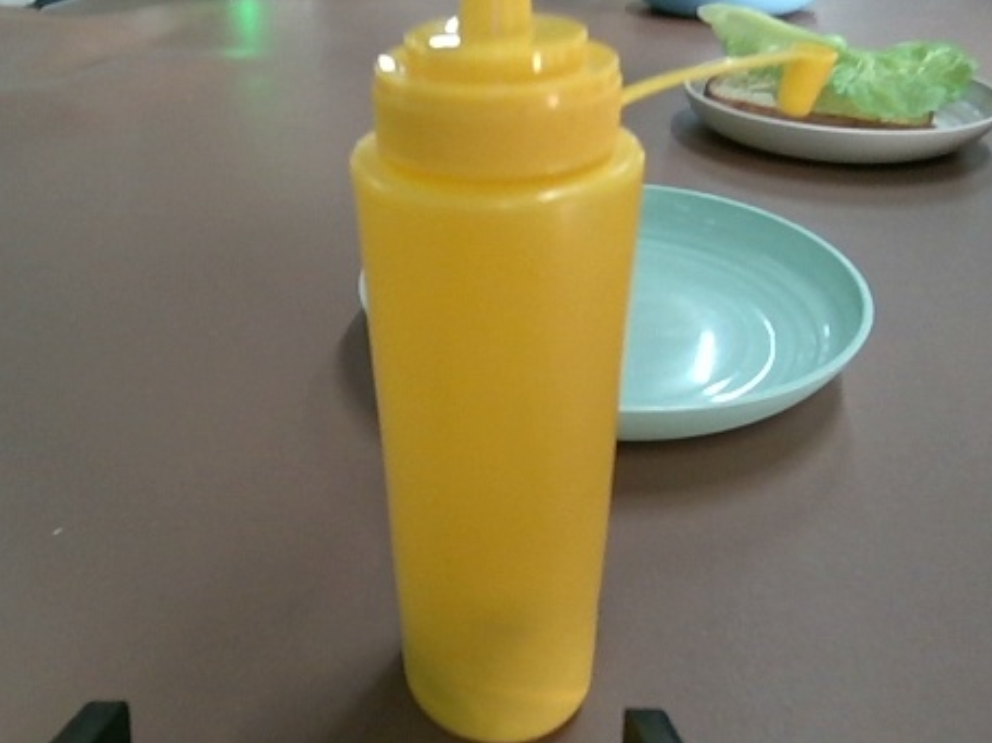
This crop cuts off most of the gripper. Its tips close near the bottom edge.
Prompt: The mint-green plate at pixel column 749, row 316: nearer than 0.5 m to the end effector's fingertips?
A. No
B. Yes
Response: B

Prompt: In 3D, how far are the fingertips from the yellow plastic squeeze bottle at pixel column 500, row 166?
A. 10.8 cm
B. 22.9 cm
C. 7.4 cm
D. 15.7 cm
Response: A

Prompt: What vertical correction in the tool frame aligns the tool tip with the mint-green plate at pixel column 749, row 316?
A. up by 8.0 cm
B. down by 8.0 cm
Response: A

